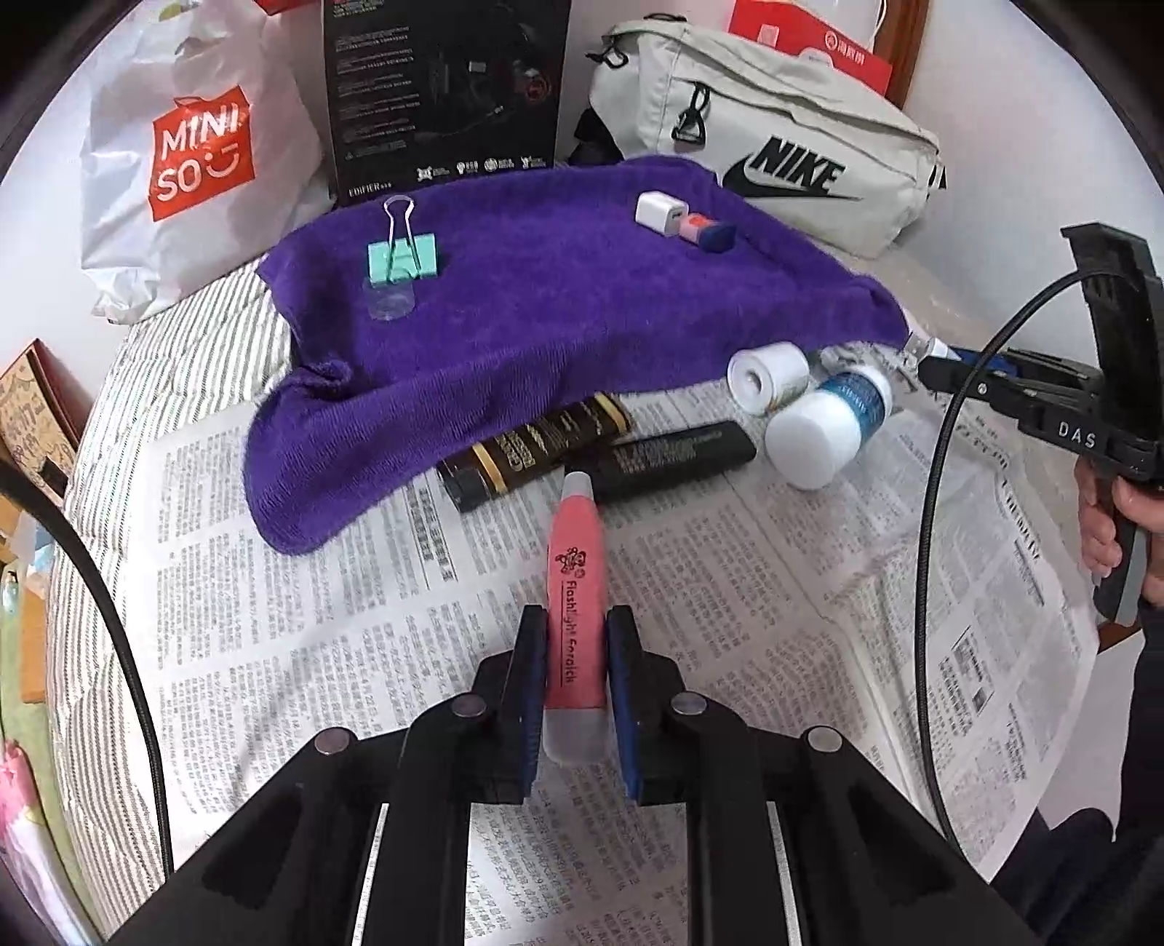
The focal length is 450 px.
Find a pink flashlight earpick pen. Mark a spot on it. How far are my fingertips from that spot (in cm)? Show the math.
Where the fingertips would meet: at (574, 622), depth ≈ 13.1 cm
Pink flashlight earpick pen: at (577, 605), depth ≈ 11.7 cm
Ahead = object depth − fingertip depth = 11.7 − 13.1 = -1.4 cm
Right of the fingertips ≈ 0.1 cm
Down from the fingertips ≈ -0.8 cm
Distance = √(ahead² + right² + down²) = √((-1.4)² + 0.1² + (-0.8)²) = 1.6 cm
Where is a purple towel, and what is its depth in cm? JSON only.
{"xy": [553, 306], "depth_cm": 22.0}
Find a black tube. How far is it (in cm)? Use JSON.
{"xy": [674, 453], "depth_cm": 16.6}
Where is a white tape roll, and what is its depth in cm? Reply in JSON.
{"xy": [768, 377], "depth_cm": 17.9}
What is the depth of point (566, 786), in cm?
10.9
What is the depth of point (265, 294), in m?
0.231
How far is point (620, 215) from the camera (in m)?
0.293
